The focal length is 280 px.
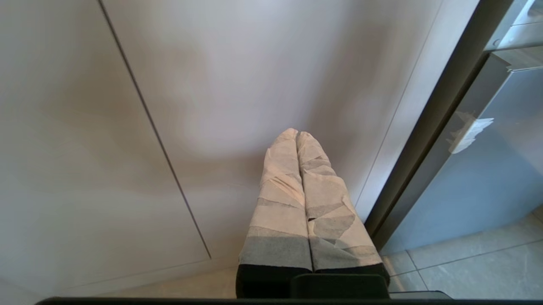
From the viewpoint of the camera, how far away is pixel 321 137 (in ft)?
1.832

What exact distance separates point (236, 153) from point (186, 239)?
36.6 cm

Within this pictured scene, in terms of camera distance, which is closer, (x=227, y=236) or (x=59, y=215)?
(x=59, y=215)

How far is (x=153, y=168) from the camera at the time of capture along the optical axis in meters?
0.507

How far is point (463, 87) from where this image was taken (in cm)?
51.5

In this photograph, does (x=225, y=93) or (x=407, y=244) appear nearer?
(x=225, y=93)

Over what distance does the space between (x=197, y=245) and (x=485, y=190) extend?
32.51 inches

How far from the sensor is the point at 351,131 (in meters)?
0.569

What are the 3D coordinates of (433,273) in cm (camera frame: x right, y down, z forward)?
(58.6, 42.5, 98.7)

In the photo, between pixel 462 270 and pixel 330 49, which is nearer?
pixel 330 49

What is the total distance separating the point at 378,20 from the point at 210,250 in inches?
29.25

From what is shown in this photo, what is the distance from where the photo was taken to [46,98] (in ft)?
1.172

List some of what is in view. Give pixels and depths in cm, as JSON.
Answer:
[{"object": "beige cabinet", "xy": [212, 84], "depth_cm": 40.4}]

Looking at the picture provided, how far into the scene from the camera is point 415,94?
21.02 inches

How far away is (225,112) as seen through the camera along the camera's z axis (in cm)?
45.1

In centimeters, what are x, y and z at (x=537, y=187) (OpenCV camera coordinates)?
(82.2, 10.0, 84.4)

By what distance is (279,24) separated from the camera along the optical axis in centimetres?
36.2

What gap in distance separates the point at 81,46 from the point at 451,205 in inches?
35.93
